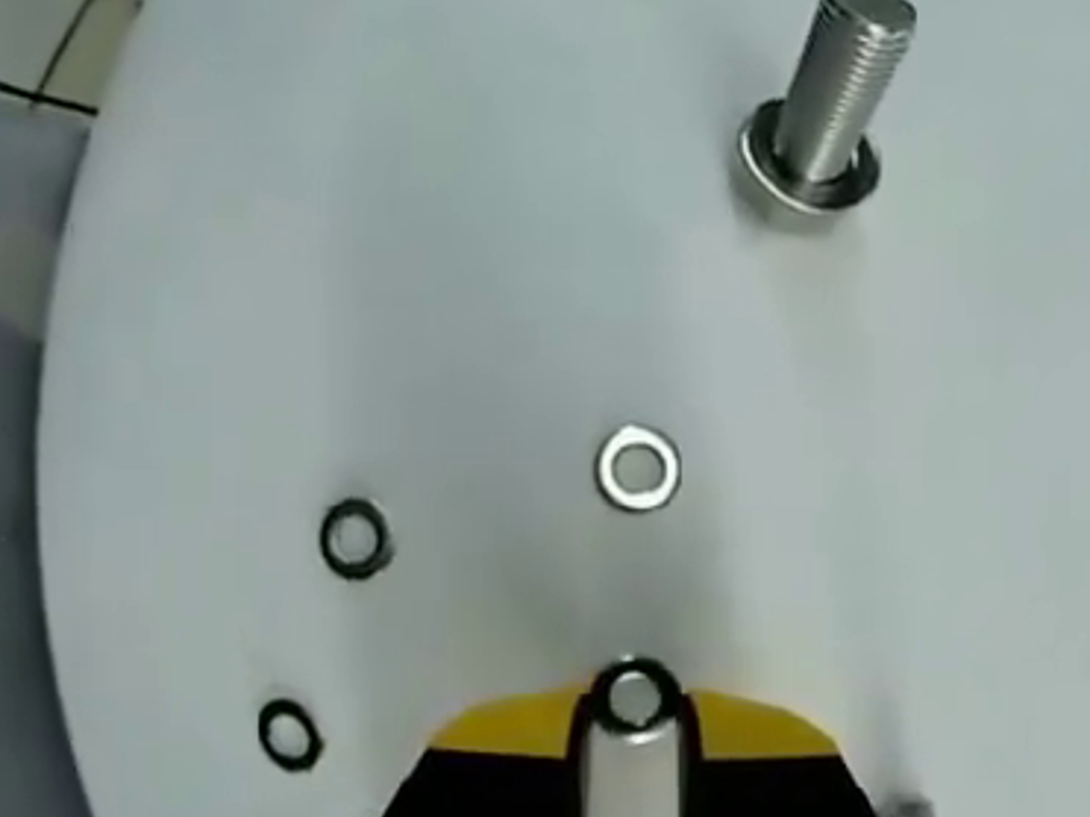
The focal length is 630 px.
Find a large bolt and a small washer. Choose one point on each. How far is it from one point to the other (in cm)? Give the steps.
Large bolt: at (806, 148), depth ≈ 12.3 cm
Small washer: at (636, 439), depth ≈ 13.6 cm
Gap in the image plane ≈ 7.4 cm
Depth gap = 13.6 - 12.3 = 1.3 cm
Total distance = sqrt(gap in the image plane^2 + depth gap^2) = sqrt(7.4^2 + 1.3^2) = 7.5 cm
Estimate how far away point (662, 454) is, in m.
0.135
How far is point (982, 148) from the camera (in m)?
0.155
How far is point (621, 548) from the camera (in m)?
0.131
